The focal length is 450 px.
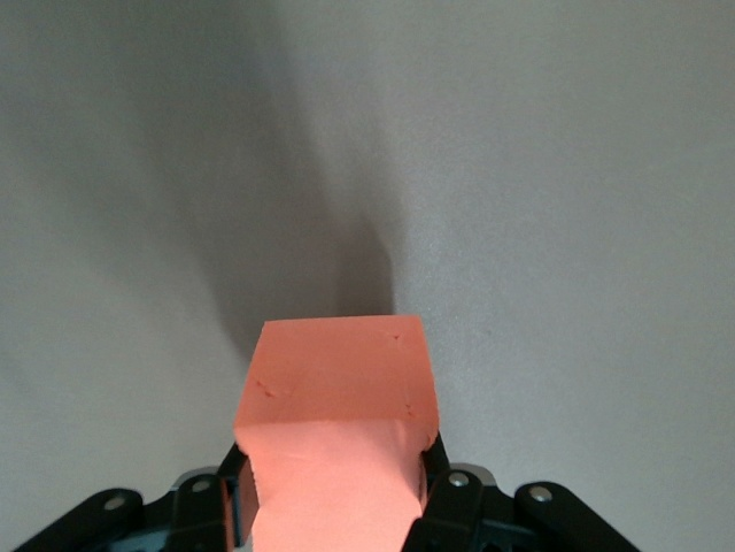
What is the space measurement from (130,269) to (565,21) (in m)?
0.207

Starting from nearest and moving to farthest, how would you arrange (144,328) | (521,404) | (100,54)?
1. (100,54)
2. (144,328)
3. (521,404)

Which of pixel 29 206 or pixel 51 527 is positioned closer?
pixel 51 527

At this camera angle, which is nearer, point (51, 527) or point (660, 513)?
point (51, 527)

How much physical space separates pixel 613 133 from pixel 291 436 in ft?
0.576

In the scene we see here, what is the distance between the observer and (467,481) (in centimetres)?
11.3

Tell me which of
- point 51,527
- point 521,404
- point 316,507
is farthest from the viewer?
point 521,404

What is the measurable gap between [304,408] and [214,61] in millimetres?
135

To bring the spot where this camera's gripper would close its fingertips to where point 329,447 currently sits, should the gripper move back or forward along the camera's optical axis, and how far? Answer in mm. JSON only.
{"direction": "back", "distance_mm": 39}

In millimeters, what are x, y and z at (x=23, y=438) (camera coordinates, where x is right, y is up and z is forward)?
(-174, -80, 220)

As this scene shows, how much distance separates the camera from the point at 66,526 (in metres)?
0.098

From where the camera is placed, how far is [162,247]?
19.2cm

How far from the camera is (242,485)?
0.124 metres

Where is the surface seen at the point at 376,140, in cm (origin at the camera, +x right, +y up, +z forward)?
(0.2, 5.6, 18.3)

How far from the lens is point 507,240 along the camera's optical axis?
7.88 inches

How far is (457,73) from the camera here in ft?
0.577

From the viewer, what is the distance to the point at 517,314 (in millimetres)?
216

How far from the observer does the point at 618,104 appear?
18.3 centimetres

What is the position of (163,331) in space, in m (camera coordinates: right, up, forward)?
(-0.096, -0.025, 0.205)

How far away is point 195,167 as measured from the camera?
18.2 centimetres

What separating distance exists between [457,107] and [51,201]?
17.3 cm

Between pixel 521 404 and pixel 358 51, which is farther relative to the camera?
pixel 521 404

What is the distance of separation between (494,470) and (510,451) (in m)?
0.014

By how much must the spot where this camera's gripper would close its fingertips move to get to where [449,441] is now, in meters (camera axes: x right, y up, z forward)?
(0.053, -0.028, 0.075)

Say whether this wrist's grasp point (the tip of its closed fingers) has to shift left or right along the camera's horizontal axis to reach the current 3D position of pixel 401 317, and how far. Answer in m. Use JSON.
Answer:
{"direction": "right", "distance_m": 0.022}

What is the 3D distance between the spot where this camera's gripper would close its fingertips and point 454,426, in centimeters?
9.2

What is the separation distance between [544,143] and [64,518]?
0.201m
